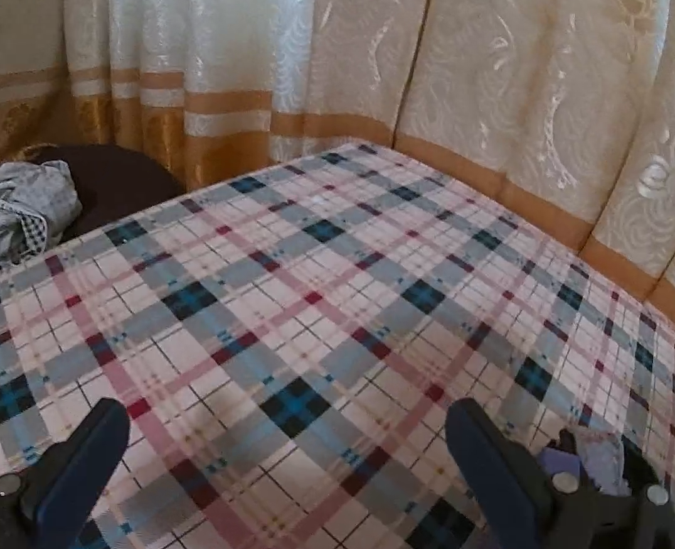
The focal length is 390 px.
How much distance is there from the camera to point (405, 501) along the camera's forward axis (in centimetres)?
13.1

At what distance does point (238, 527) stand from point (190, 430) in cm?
4.5

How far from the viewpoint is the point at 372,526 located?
121 mm

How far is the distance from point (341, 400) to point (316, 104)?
1.160 ft

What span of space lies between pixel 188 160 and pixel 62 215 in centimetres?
20.7

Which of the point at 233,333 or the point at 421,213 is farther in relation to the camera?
the point at 421,213

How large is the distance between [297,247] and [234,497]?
0.520 feet

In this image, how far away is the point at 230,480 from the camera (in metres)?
0.125

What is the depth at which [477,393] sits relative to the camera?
0.180 metres

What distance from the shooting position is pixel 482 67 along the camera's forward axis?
11.86 inches

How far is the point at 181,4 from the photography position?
1.504 feet

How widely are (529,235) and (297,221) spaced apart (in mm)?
213

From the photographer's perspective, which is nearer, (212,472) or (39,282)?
(212,472)

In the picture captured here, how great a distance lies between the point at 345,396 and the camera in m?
0.166

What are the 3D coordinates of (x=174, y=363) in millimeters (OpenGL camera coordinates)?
(-74, -41, -161)

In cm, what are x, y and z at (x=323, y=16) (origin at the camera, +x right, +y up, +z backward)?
(-0.5, 27.0, -33.7)

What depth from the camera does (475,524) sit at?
0.126m

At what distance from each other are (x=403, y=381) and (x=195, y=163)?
46.9 centimetres

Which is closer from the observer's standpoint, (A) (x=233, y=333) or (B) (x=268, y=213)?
(A) (x=233, y=333)

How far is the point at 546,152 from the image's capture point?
306 millimetres

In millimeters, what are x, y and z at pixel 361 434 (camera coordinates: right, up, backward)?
(11, -67, -152)

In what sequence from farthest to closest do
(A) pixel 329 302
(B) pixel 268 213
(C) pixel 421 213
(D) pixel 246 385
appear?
(C) pixel 421 213 > (B) pixel 268 213 > (A) pixel 329 302 > (D) pixel 246 385

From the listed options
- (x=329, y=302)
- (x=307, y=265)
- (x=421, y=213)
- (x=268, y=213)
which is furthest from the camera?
(x=421, y=213)
